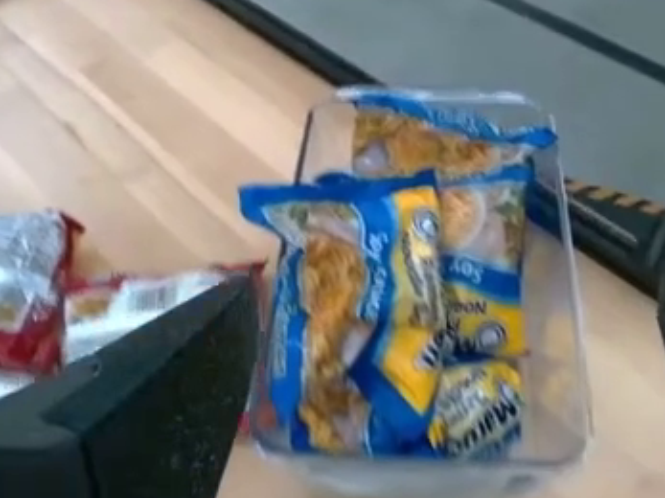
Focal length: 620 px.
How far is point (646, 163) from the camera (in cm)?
163.0
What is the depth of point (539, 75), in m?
1.865
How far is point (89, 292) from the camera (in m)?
0.400
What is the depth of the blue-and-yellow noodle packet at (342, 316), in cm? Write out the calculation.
True size ≈ 8.3 cm
Edge pixels: (275, 322), (443, 308)
Size in pixels = √((443 - 275)² + (322 - 308)²) = 169 px
Distance from the camera = focal length × true size / size in pixels = 620 × 8.3 / 169 = 30.4 cm
